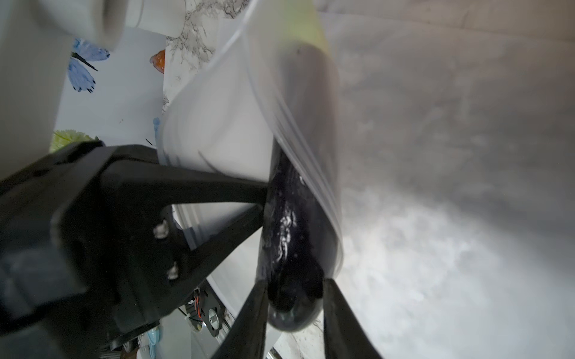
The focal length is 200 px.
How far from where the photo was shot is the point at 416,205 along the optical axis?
0.146 m

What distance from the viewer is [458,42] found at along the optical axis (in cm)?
12.7

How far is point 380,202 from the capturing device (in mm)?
162

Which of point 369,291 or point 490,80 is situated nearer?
point 490,80

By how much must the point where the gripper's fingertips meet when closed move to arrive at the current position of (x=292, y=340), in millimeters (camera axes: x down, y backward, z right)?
(124, -137, 3)

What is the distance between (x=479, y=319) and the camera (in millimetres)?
127

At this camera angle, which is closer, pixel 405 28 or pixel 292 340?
pixel 405 28

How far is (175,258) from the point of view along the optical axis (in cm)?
9.1

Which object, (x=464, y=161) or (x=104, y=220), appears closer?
(x=104, y=220)

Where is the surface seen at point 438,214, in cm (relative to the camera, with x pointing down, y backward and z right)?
(2.3, -13.8, 10.2)

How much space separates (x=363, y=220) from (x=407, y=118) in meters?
0.081

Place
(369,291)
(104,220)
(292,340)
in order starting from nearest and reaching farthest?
(104,220) → (369,291) → (292,340)

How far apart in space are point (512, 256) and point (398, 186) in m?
0.070

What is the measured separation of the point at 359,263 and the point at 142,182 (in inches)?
6.61

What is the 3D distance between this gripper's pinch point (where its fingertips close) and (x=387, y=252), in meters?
0.102

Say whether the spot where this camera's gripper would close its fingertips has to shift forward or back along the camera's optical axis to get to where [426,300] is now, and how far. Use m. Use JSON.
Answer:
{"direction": "forward", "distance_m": 0.050}

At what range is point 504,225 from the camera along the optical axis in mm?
118

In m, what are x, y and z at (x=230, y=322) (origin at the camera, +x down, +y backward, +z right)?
(0.210, -0.313, -0.091)

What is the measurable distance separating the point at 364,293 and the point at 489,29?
0.191 m

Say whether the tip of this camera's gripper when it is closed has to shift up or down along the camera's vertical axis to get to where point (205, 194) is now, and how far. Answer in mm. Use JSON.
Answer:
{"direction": "up", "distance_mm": 44}

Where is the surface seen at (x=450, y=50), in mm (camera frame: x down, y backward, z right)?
(-77, -129, 104)

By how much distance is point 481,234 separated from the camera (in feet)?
0.408

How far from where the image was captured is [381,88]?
0.515ft

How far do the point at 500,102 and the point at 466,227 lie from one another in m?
0.072

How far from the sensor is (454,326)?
13.5cm

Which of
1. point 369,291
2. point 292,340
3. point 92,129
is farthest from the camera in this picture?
point 92,129

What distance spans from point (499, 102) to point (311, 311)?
0.494 ft
